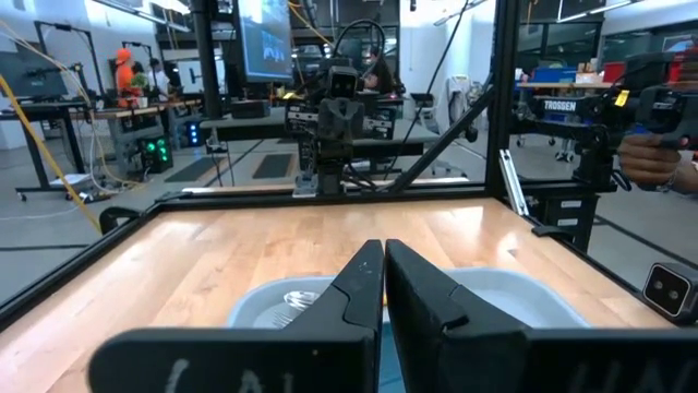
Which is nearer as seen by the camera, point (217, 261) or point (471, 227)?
point (217, 261)

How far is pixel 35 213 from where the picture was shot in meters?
3.375

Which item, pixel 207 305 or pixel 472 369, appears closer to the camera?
pixel 472 369

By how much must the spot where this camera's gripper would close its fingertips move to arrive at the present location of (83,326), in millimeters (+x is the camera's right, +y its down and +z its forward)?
(-312, 123, 282)

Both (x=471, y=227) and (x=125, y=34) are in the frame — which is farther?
(x=125, y=34)

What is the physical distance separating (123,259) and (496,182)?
713mm

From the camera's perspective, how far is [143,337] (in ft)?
0.113

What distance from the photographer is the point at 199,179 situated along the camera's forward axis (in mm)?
4210

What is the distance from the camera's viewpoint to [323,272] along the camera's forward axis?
0.493 meters

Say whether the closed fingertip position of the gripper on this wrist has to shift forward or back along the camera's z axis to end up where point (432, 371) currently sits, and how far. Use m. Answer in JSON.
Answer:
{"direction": "back", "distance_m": 0.044}

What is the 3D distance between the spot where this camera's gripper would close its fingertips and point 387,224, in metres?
0.548

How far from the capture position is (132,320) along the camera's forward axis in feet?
1.312

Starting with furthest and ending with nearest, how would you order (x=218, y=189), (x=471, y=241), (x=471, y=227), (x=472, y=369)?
1. (x=218, y=189)
2. (x=471, y=227)
3. (x=471, y=241)
4. (x=472, y=369)

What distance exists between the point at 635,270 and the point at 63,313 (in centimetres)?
250.3

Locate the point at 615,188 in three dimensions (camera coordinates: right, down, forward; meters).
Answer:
(0.586, -0.027, 0.778)

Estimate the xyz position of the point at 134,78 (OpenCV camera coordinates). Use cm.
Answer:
(-284.7, -160.2, 458.2)

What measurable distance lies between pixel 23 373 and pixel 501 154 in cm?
78.8

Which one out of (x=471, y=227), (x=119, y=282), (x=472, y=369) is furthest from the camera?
(x=471, y=227)

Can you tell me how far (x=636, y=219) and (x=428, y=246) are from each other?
9.503 feet

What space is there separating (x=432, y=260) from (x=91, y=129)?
5.018 metres

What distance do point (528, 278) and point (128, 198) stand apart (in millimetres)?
4095

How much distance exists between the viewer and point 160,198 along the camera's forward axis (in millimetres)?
771

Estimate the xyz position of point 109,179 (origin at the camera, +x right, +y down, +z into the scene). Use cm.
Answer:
(-292.2, -25.2, 421.8)

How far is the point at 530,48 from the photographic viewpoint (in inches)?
194.29

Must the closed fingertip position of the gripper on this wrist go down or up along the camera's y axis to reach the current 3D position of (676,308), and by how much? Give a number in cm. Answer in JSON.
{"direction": "down", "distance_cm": 9.2}

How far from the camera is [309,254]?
54.6 centimetres

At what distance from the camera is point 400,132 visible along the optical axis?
1.272 meters
